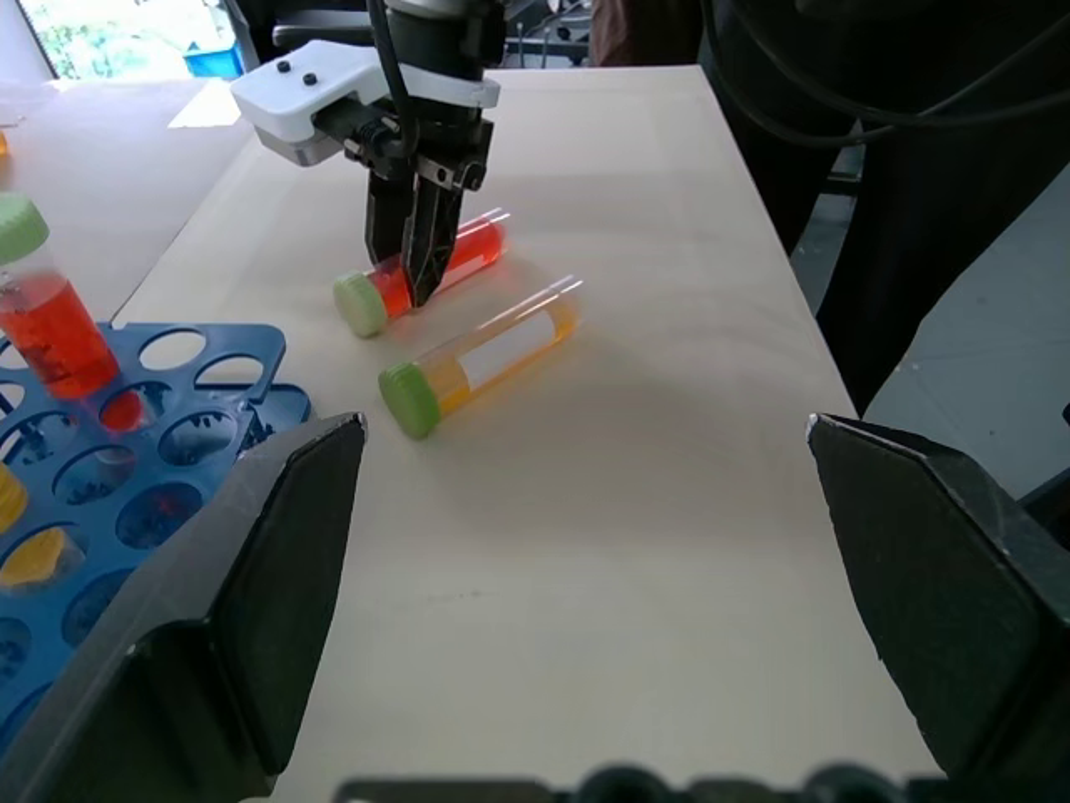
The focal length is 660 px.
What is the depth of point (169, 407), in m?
0.238
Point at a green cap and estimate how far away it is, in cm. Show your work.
Pixel: (407, 392)
Edge pixels: (393, 366), (427, 433)
Span in pixels = √((427 − 393)² + (433 − 366)²) = 75 px
Actual span ≈ 3.5 cm
Distance from the camera = focal length × actual span / span in pixels = 660 × 3.5 / 75 = 30.8 cm
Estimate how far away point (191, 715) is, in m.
0.061
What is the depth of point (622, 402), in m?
0.321
